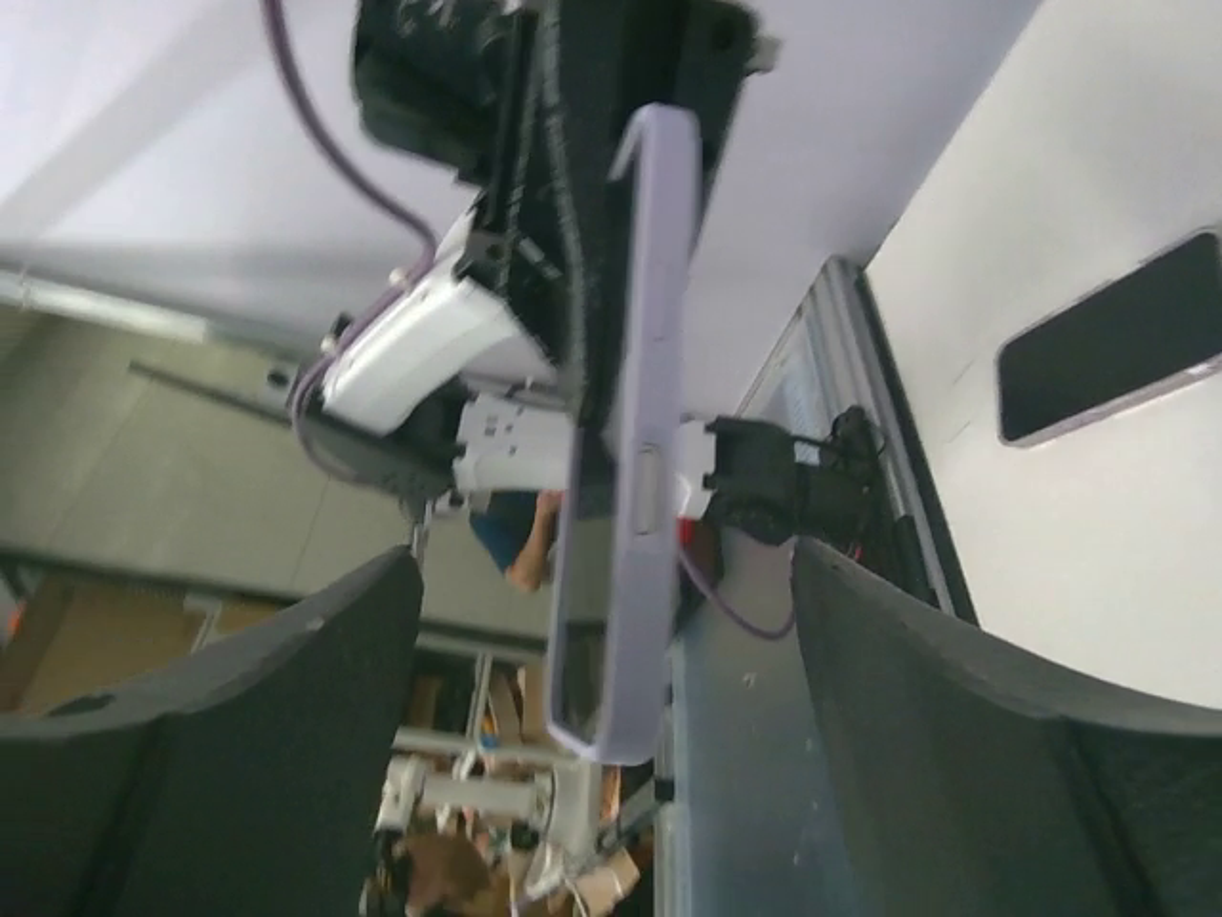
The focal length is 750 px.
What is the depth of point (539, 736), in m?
2.830
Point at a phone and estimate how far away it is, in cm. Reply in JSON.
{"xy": [617, 539], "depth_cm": 15.2}
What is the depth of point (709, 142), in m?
0.203
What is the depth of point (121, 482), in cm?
286.1
